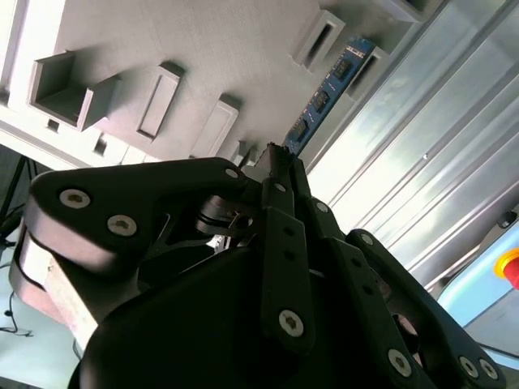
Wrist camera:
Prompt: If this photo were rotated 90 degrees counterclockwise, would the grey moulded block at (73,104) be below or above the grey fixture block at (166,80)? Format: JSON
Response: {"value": "below"}

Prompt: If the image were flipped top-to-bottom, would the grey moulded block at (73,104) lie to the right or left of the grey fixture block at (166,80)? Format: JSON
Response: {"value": "left"}

